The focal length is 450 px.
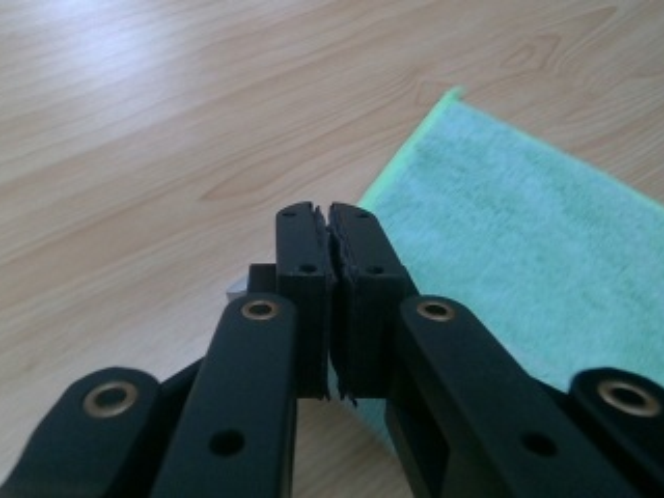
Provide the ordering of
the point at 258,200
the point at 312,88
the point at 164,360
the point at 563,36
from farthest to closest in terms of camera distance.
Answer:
the point at 563,36, the point at 312,88, the point at 258,200, the point at 164,360

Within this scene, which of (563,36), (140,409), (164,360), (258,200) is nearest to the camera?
(140,409)

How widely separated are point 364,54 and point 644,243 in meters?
0.168

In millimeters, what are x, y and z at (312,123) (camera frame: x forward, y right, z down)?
(218, -10, -61)

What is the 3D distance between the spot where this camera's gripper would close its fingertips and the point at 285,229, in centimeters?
1.4

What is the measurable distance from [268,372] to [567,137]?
0.788ft

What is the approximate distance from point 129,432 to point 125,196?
0.142 metres

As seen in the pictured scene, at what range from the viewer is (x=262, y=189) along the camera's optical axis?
19.2cm

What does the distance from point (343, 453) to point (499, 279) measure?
9.7 cm

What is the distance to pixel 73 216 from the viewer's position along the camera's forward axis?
0.167 m

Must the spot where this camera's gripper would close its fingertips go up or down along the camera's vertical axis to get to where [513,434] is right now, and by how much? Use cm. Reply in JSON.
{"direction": "down", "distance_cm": 2.0}

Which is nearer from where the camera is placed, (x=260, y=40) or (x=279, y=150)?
(x=279, y=150)

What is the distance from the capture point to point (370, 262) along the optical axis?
3.62 inches

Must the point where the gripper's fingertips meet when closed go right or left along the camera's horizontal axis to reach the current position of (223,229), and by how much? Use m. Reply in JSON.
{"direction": "left", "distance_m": 0.044}

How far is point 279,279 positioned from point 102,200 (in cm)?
12.1

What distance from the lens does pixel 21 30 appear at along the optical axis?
0.693ft

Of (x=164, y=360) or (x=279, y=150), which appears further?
(x=279, y=150)

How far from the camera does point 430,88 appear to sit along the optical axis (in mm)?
248

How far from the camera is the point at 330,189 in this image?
0.200 meters

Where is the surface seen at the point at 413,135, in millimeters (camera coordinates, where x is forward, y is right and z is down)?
(227, 40, -56)

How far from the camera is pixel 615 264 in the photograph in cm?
21.0

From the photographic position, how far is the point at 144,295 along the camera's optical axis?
6.21 inches

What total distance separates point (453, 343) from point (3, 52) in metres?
0.244

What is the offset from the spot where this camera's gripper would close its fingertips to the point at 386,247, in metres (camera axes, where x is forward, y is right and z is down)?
(-0.013, 0.012, -0.002)

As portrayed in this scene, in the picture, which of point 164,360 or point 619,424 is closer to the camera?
point 619,424

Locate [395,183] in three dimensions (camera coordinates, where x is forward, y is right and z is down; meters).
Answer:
(0.209, 0.028, -0.030)

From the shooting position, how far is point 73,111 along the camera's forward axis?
19.3 centimetres
